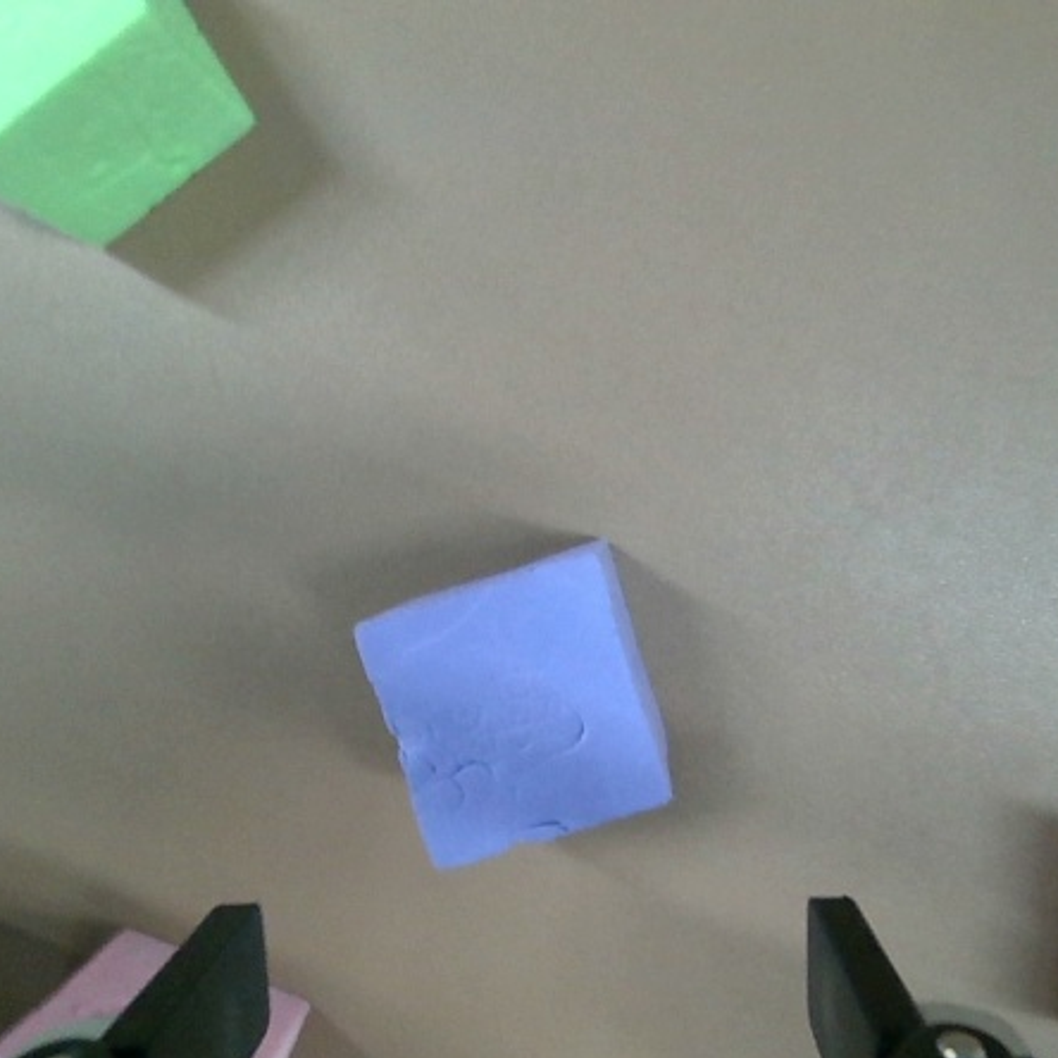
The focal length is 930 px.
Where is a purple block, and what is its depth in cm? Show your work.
Location: (511, 685)
Endpoints: (478, 582), (561, 835)
Span in the image = √((561 − 478)² + (835 − 582)²) = 266 px
Real span ≈ 6.1 cm
Depth = focal length × real span / span in the image = 930 × 6.1 / 266 = 21.3 cm
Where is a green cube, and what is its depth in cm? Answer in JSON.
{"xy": [77, 108], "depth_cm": 21.1}
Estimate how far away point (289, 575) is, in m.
0.268
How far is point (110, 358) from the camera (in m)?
0.266
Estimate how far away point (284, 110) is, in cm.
25.9
